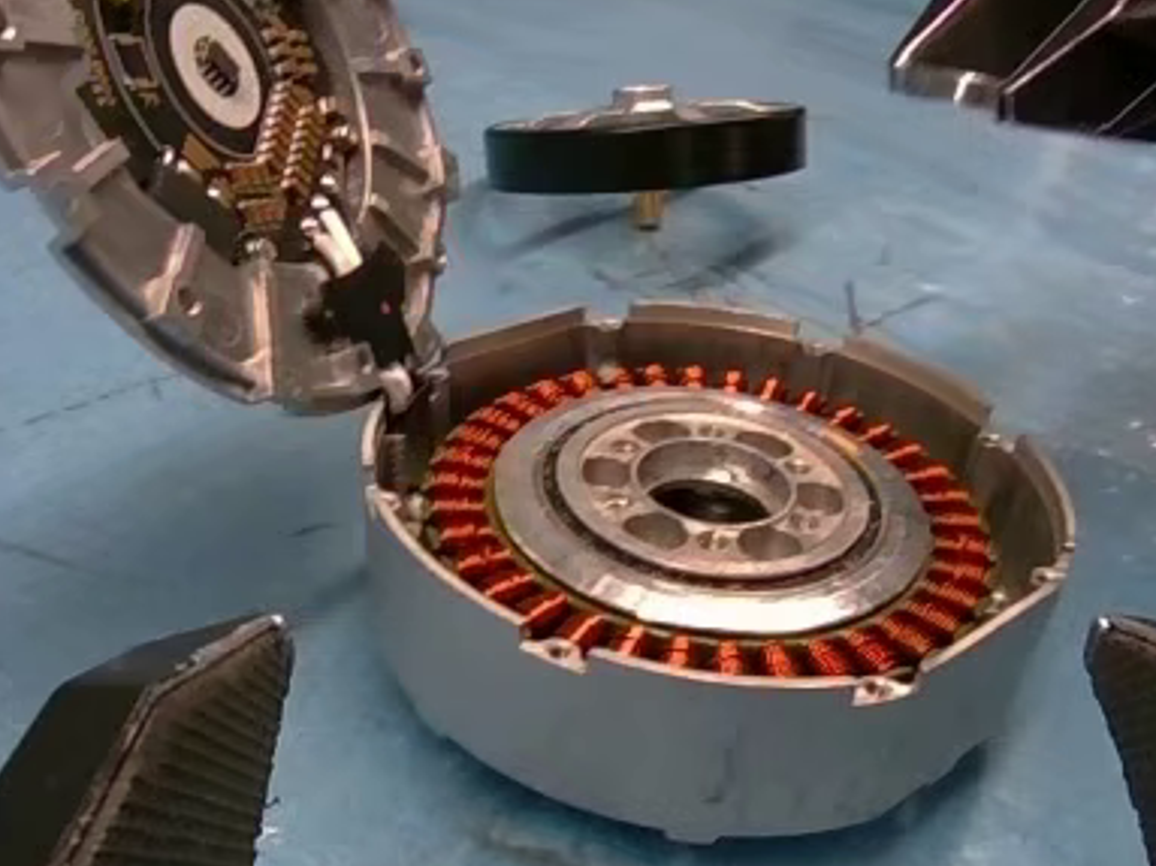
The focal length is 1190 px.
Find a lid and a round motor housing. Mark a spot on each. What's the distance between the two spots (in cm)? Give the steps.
Lid: at (173, 49), depth ≈ 14.3 cm
Round motor housing: at (716, 571), depth ≈ 14.3 cm
Gap in the image plane ≈ 9.2 cm
Depth gap = 14.3 - 14.3 = 0.0 cm
Distance = sqrt(gap in the image plane^2 + depth gap^2) = sqrt(9.2^2 + 0.0^2) = 9.2 cm
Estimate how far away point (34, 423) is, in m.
0.205
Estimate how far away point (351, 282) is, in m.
0.158
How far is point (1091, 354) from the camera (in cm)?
27.9
